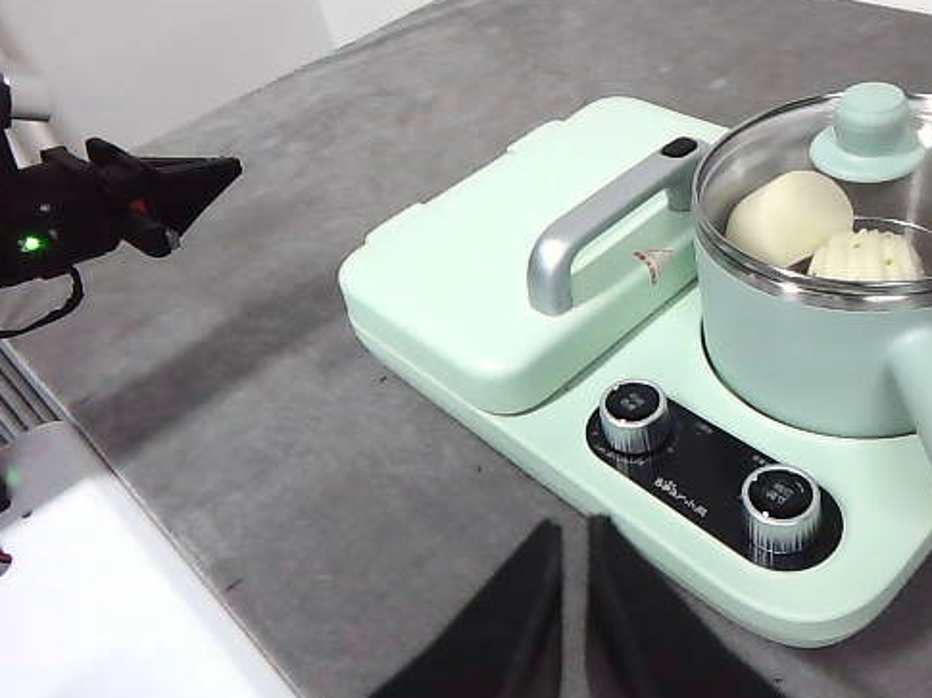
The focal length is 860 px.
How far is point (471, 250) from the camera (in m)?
0.501
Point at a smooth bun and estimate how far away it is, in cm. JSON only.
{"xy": [790, 216], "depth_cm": 42.8}
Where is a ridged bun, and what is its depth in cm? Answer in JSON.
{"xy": [863, 252], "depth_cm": 40.3}
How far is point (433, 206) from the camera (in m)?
0.544
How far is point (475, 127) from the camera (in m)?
0.799
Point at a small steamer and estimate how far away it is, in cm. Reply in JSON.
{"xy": [842, 333], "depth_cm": 36.1}
